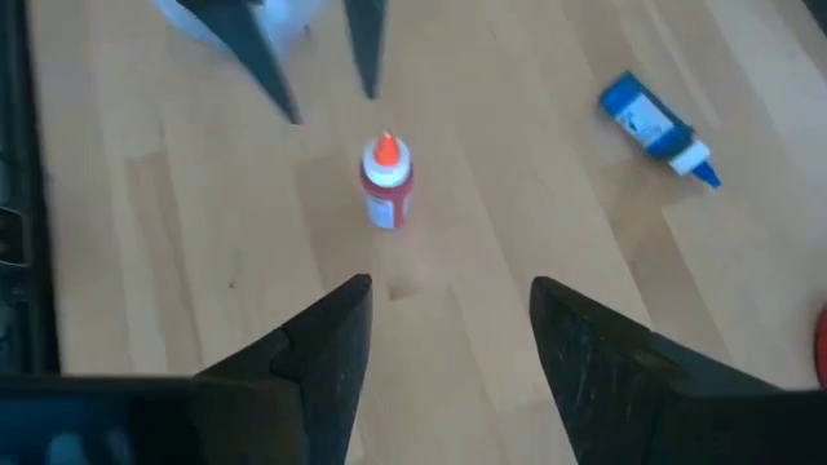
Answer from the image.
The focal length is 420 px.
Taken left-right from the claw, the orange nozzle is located 2.6 centimetres to the left.
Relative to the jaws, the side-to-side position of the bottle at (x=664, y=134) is 19.1 centimetres to the right.
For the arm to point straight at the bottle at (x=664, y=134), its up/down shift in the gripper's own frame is 1.2 centimetres up.
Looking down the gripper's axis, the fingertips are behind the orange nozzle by 14.8 centimetres.
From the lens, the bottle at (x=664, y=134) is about 33.2 centimetres away.
